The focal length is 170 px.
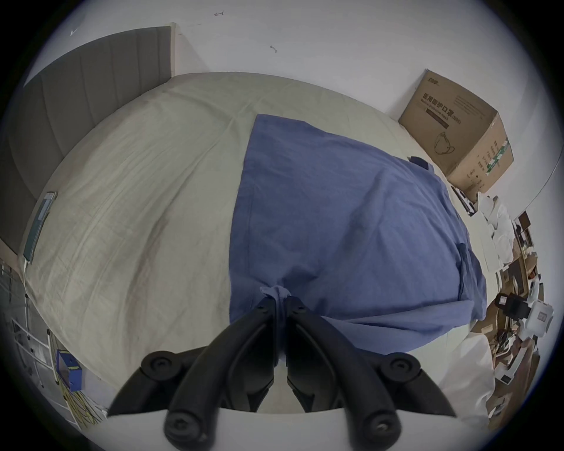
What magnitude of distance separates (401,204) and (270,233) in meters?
0.259

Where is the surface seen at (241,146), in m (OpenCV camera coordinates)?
(-0.065, -0.127, 0.243)

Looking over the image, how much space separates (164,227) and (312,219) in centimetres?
16.8

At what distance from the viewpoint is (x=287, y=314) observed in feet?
0.270

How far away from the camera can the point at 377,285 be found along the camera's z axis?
6.59 inches

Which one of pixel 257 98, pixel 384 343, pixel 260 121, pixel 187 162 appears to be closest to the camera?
pixel 384 343

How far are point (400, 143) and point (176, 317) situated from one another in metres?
0.785

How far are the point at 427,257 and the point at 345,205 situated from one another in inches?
7.12

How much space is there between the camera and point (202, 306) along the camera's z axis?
0.409 ft

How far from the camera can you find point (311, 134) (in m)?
0.312

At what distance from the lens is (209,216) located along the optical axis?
170 millimetres

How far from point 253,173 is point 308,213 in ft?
0.297

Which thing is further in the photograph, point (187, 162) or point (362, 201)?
point (362, 201)

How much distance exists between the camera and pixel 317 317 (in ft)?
0.253

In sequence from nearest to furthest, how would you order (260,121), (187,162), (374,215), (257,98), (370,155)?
(187,162), (374,215), (260,121), (370,155), (257,98)

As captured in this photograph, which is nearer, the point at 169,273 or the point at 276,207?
the point at 169,273

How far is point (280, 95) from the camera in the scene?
17.24 inches

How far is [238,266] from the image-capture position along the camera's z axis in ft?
0.492

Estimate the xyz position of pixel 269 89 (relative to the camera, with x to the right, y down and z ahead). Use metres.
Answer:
(-0.046, -0.498, 0.472)

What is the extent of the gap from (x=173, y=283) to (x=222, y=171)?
15.1 centimetres

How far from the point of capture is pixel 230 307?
12.9 centimetres

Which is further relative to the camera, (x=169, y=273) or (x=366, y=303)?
(x=366, y=303)

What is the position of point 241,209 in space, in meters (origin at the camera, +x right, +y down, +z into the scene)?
(-0.045, -0.019, 0.184)
